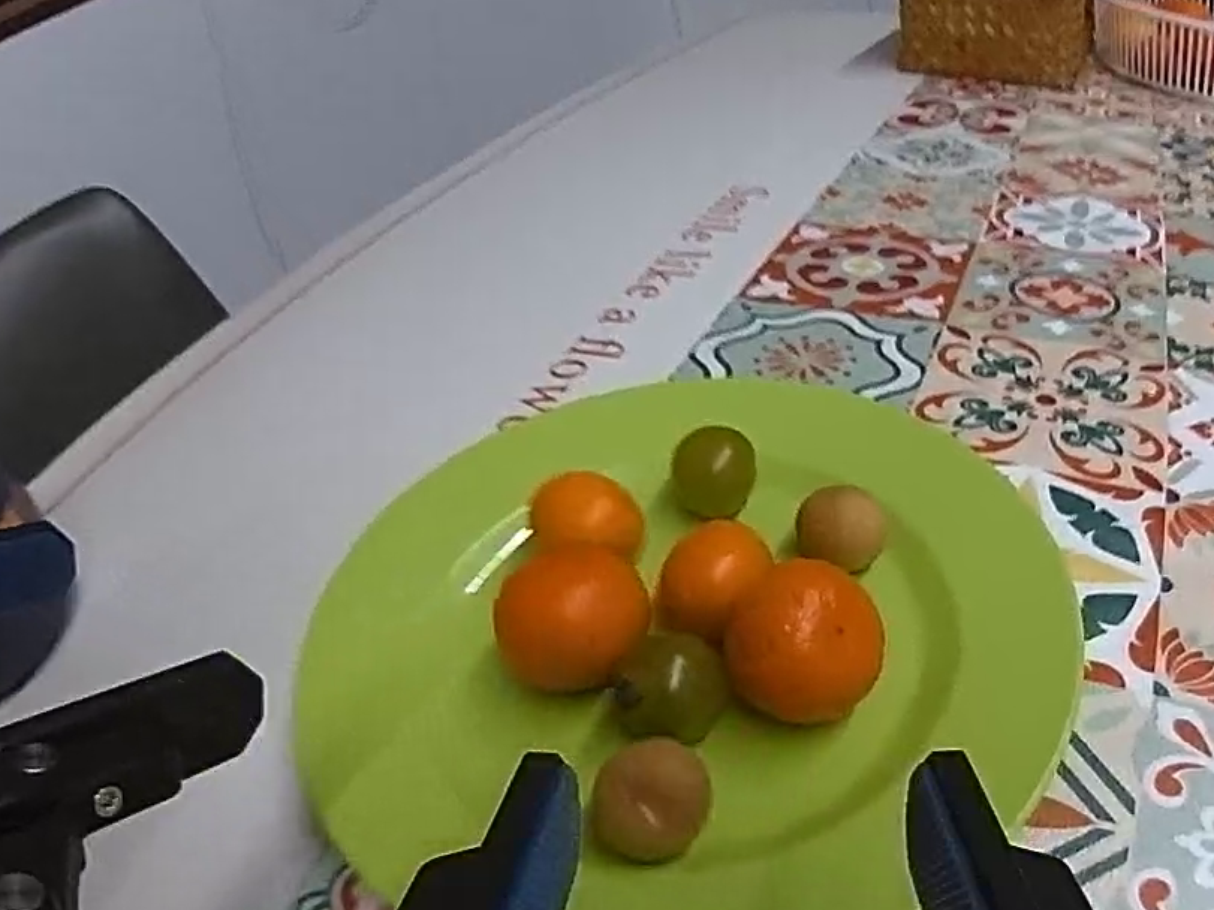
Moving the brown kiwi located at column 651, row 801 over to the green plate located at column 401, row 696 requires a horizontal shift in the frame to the left.
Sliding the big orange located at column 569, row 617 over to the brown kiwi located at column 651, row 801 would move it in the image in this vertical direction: down.
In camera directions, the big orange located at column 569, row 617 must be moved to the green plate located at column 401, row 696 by 5.2 centimetres to the left, 2.5 centimetres down and 1.4 centimetres forward.
